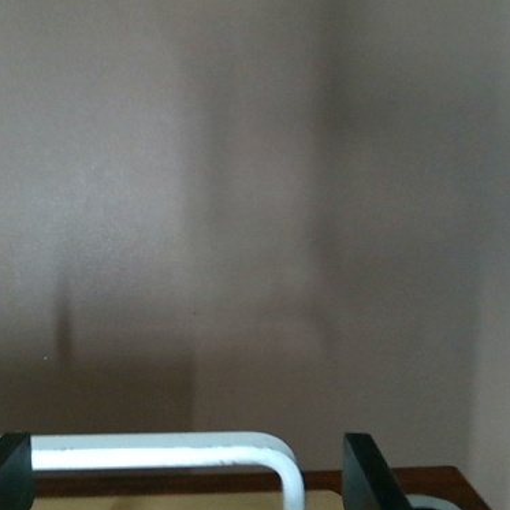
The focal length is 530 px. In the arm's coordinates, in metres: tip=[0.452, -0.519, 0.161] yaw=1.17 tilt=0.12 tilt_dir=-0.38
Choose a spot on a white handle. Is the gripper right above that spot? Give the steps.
White handle: at (179, 449)
Spot straight below the gripper: (204, 289)
Error right in the picture ≈ -0.005 m
Error up in the picture ≈ -0.018 m
Picture right, in the arm's axes = (cos(yaw), sin(yaw)) = (cos(1.17), sin(1.17)) = (0.390, 0.921)
Picture up, in the arm's axes = (-sin(yaw), cos(yaw)) = (-0.921, 0.390)
Move = error right · picture right + error up · picture up = -0.005 · (0.390, 0.921) + (-0.018) · (-0.921, 0.390) = (0.015, -0.012) m
New position = tip + move = (0.452, -0.519) + (0.015, -0.012) = (0.467, -0.531) m
Length of the move = √(0.015² + (-0.012)²) = 0.019 m
Lined up (within 0.02 m)? 0.019 < 0.02, so yes
